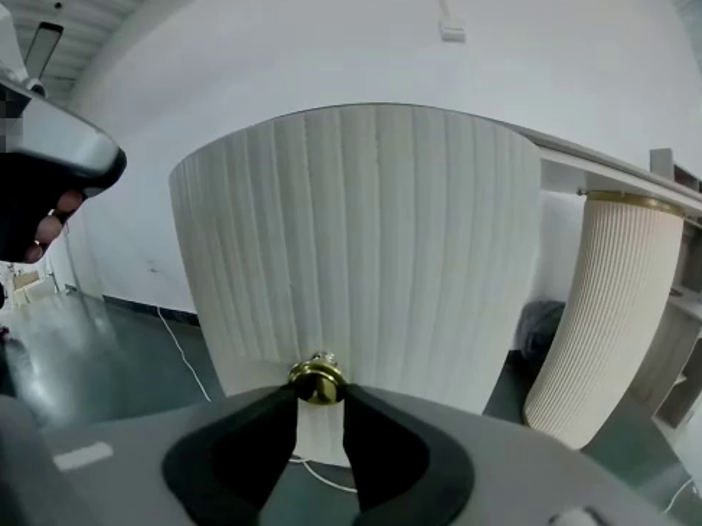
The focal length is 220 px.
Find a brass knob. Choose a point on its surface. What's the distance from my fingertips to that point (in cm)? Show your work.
Where the fingertips would meet: at (306, 379), depth ≈ 10.7 cm
Brass knob: at (317, 378), depth ≈ 8.8 cm
Ahead = object depth - fingertip depth = 8.8 - 10.7 = -1.9 cm
Right of the fingertips ≈ 0.6 cm
Down from the fingertips ≈ -1.0 cm
Distance = sqrt(ahead^2 + right^2 + down^2) = sqrt((-1.9)^2 + 0.6^2 + (-1.0)^2) = 2.2 cm
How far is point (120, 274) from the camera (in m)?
1.431
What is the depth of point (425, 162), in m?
0.069
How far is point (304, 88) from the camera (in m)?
0.679
